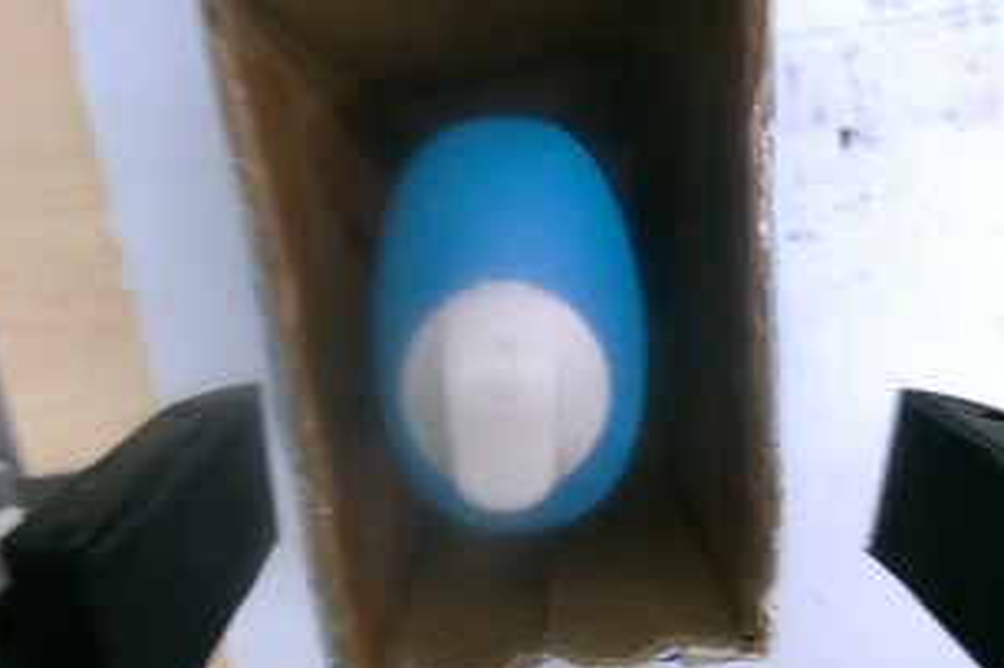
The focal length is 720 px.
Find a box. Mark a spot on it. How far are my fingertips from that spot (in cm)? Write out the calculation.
Where the fingertips would meet: pixel (568, 436), depth ≈ 11.2 cm
Box: pixel (452, 603), depth ≈ 18.4 cm
Forward = object depth - fingertip depth = 18.4 - 11.2 = 7.2 cm
Right of the fingertips ≈ -2.3 cm
Down from the fingertips ≈ 4.7 cm
Straight-line distance = √(forward² + right² + down²) = √(7.2² + (-2.3)² + 4.7²) = 8.9 cm
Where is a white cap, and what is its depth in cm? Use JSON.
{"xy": [505, 373], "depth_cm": 12.3}
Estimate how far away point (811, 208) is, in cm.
28.3
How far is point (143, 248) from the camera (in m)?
0.307
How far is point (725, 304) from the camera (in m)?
0.152
